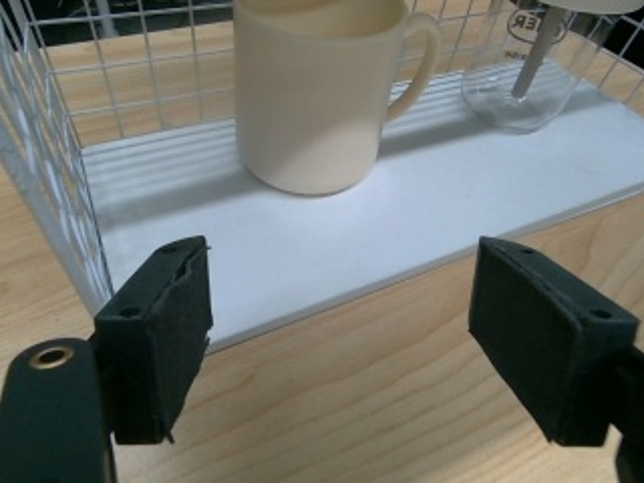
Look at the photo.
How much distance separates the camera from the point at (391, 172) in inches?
10.7 inches
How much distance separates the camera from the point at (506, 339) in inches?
3.5 inches
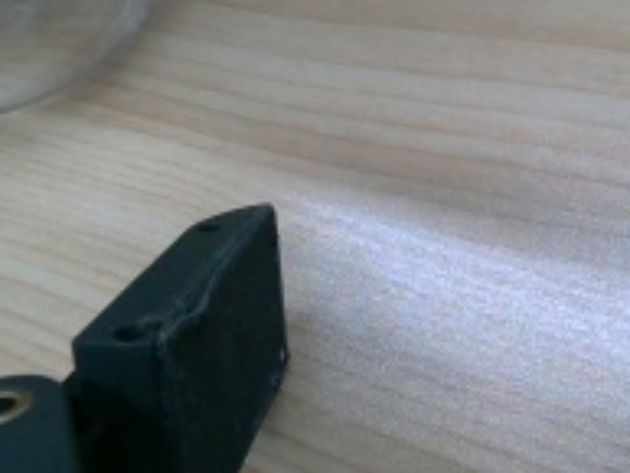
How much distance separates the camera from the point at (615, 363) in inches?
3.8 inches
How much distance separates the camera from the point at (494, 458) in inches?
3.7 inches
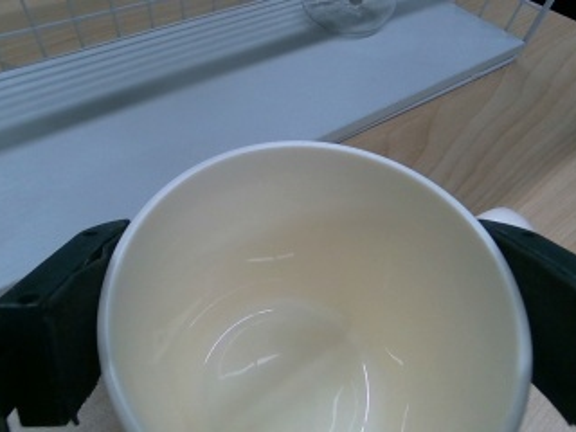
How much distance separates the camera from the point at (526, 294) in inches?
3.1 inches
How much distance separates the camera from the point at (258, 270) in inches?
4.6 inches
